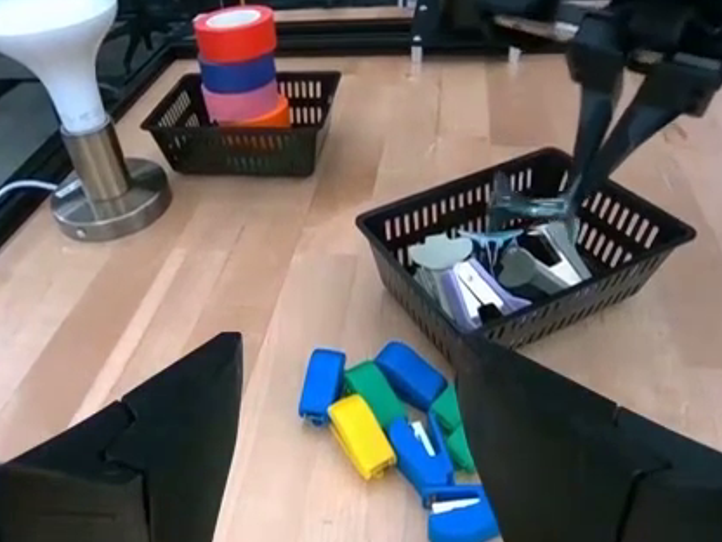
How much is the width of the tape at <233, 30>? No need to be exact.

around 6 centimeters

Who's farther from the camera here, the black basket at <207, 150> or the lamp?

the black basket

